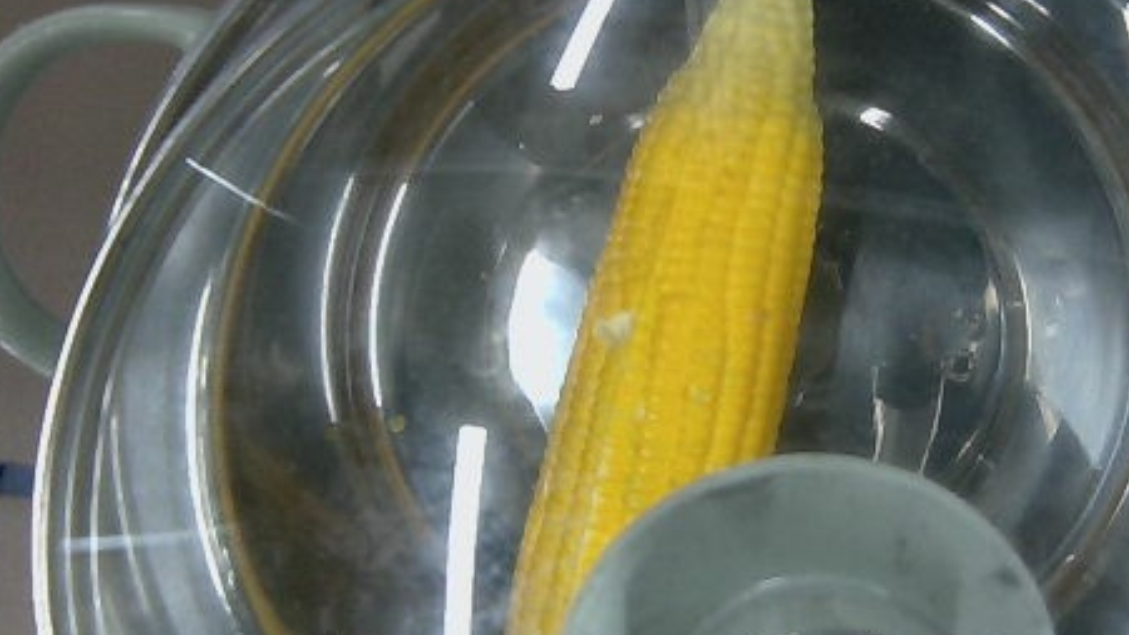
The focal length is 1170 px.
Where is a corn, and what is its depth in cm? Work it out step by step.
Pixel: (671, 395)
Edges: (580, 324), (785, 381)
Span in the image = √((785 − 580)² + (381 − 324)²) = 213 px
Physical span ≈ 4.5 cm
Depth = focal length × physical span ÷ span in the image = 1170 × 4.5 ÷ 213 = 24.7 cm
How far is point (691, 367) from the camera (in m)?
0.237
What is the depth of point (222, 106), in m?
0.183
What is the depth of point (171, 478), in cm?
20.9
